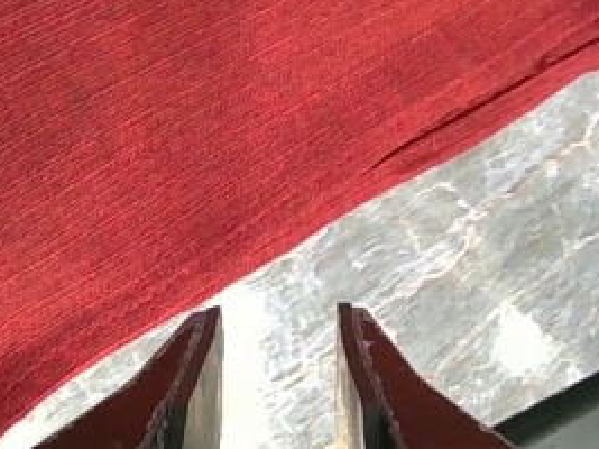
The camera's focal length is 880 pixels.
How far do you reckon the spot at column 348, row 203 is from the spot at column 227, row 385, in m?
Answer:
0.058 meters
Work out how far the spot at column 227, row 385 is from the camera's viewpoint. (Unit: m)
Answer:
0.233 meters
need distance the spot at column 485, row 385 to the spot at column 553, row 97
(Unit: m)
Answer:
0.110 meters
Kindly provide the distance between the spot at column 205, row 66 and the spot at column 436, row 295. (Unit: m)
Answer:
0.125 meters
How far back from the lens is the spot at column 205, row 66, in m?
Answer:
0.181 meters
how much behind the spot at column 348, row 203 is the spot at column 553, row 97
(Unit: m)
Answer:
0.047 meters
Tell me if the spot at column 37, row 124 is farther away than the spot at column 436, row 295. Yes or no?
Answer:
no
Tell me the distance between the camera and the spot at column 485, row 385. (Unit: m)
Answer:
0.320 meters
